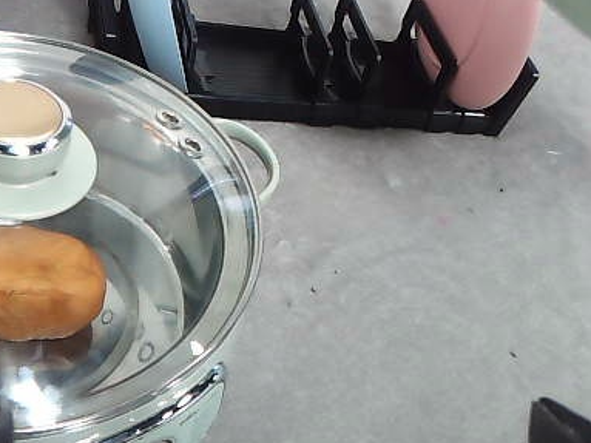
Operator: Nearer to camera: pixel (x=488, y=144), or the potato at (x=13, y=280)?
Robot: The potato at (x=13, y=280)
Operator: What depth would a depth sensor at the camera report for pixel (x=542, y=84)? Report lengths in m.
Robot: 0.837 m
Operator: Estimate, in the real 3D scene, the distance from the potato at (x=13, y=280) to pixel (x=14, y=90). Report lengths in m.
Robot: 0.102 m
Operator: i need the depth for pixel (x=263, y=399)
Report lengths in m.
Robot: 0.464 m
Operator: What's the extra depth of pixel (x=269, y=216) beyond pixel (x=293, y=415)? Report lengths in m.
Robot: 0.111 m
